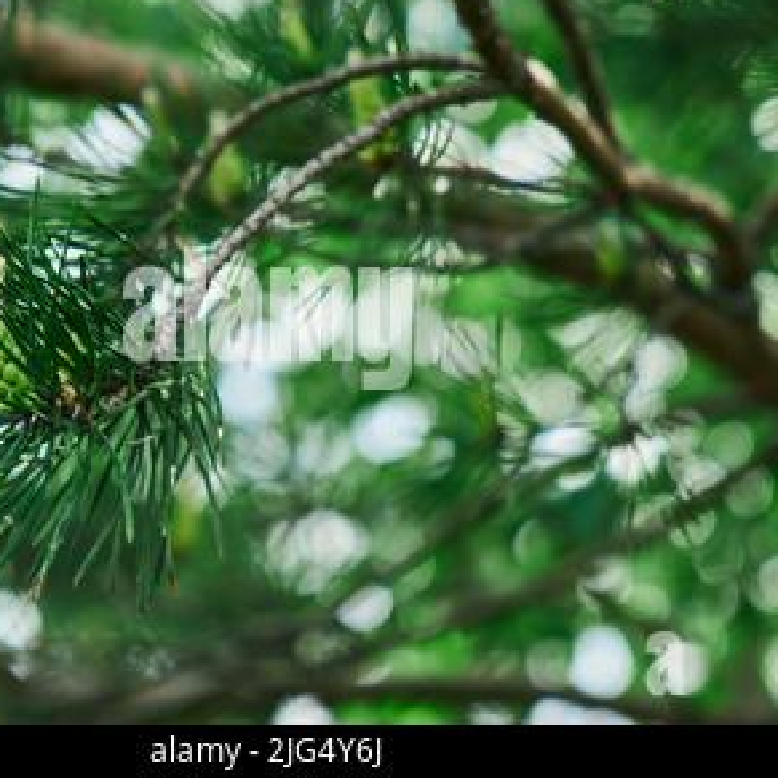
I want to know how far the pine branch at x=319, y=172 is from the camera.
The pine branch at x=319, y=172 sits about 28.7 inches away.
Checking: how far is the conifer sprout at x=28, y=421 from my camera right now?
25.8 inches.
Tell me how far it is between the conifer sprout at x=28, y=421 and the pine branch at x=319, y=172.
It comes to 5.1 inches.
